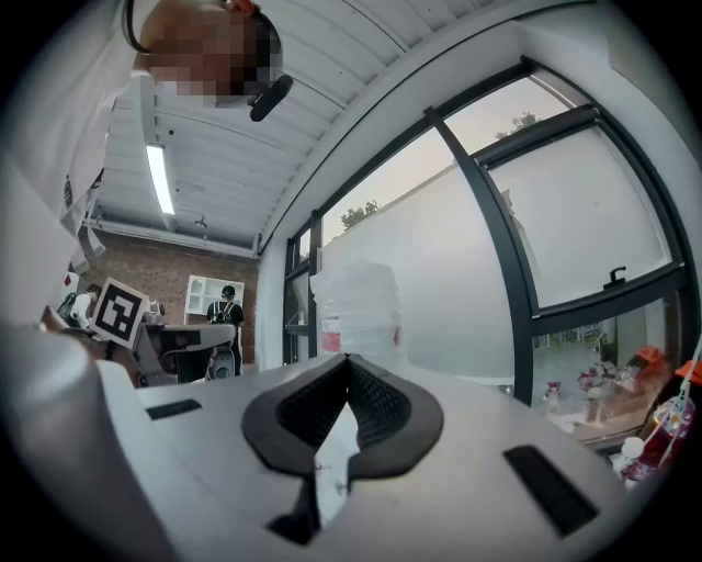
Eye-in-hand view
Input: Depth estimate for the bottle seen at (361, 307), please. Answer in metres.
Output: approx. 0.42 meters
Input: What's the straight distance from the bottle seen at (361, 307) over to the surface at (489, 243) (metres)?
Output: approx. 0.72 meters
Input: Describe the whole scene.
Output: A fisheye view looks past a black gripper into a room with a white ceiling, large dark-framed windows on the right and a brick wall at the far end. A person with a blurred face leans in at the top left, and other people are in the background. Some bottles and orange items are at the right edge, and a square black-and-white marker is on the left.
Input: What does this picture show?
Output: It shows a wide-angle view from a gripper's camera in a room with big windows, a brick back wall and several people.
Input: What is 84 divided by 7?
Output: It's 12.
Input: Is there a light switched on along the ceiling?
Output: Yes, a long white light is glowing on the ceiling.
